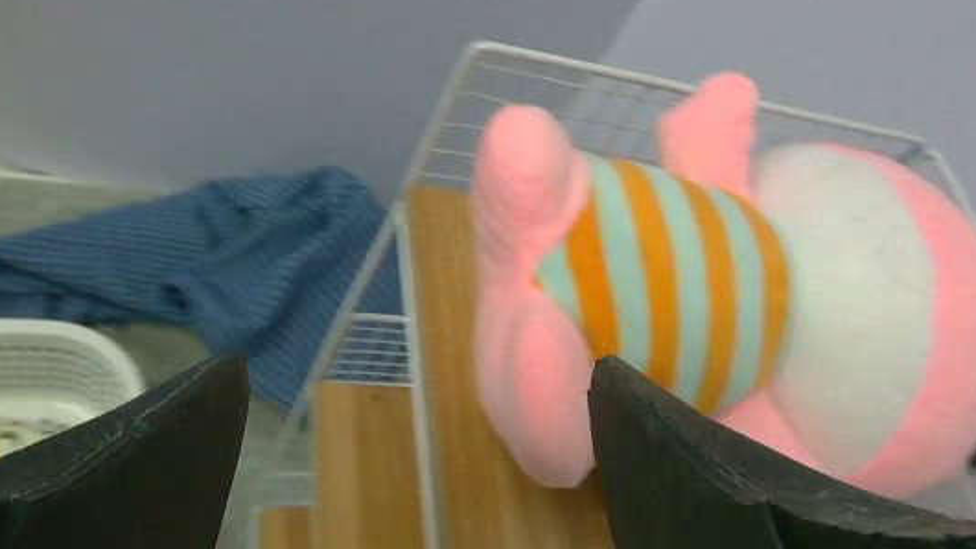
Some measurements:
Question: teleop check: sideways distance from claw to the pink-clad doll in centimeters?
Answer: right 10.7

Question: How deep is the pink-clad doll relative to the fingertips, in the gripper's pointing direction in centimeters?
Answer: 4.6

